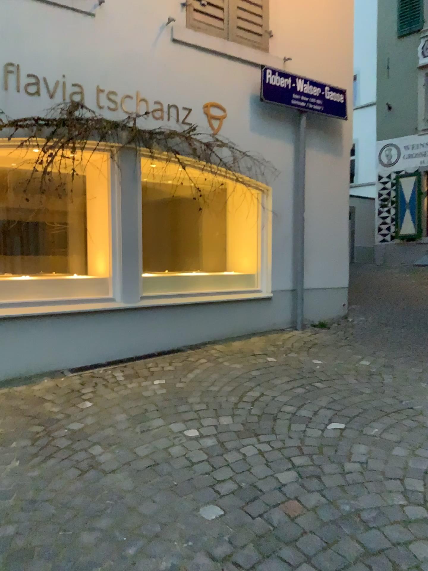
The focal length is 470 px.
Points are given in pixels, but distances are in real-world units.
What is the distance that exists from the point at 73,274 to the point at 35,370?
849mm

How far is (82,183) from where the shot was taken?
3961mm

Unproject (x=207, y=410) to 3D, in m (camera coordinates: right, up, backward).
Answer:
(-0.04, -0.82, -2.97)

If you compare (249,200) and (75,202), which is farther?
(249,200)

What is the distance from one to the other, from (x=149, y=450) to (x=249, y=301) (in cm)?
260

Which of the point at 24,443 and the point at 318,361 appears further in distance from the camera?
the point at 318,361

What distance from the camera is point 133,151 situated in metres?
4.09

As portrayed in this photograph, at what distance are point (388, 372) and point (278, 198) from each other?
218 cm

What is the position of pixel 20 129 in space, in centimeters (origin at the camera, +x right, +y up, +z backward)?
(-137, 106, -336)

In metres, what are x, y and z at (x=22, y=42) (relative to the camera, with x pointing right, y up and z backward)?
(-1.41, 1.75, -3.50)

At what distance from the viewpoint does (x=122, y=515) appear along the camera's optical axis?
1.97m

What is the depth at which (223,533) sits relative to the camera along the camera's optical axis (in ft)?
6.12

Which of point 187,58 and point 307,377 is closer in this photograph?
point 307,377

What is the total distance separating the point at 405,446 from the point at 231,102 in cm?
354

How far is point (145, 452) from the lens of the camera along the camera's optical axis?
8.09 feet

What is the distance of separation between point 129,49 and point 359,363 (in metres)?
3.24

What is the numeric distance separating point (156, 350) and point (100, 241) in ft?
3.57

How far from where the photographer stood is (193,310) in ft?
14.9

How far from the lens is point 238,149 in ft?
15.4

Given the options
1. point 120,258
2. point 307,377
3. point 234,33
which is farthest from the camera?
point 234,33

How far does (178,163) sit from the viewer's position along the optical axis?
13.8ft

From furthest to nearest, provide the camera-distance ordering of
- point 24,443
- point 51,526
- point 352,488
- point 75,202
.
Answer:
point 75,202, point 24,443, point 352,488, point 51,526

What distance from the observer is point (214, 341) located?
14.9 ft
